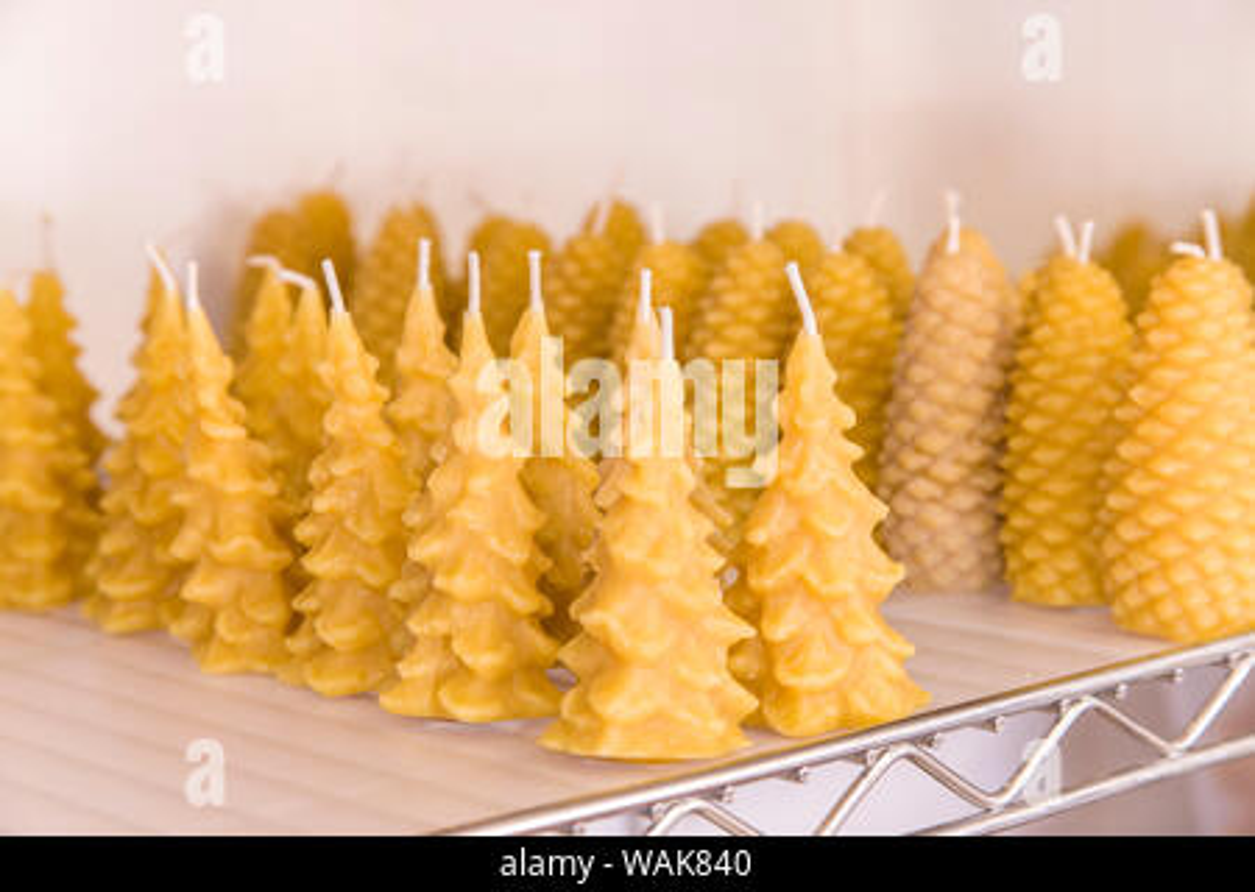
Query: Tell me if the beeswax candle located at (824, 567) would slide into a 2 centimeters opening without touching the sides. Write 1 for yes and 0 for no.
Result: 0
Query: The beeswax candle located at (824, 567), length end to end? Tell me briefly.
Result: Best guess, 12.2 centimeters.
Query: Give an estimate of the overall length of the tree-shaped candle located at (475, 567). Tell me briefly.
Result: Estimated 12.4 centimeters.
